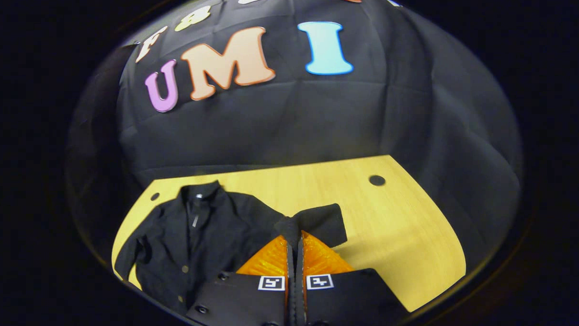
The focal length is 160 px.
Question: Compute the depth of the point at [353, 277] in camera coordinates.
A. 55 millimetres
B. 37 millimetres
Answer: A

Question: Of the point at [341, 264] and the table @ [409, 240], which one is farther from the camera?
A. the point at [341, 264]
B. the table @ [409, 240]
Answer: B

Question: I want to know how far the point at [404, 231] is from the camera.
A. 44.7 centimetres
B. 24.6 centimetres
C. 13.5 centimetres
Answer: B

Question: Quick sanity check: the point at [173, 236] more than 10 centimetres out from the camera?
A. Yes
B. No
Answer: A

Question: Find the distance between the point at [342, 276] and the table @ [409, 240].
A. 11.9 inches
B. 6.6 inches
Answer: A

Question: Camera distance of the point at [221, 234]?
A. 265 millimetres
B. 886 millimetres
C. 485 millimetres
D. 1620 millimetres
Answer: A

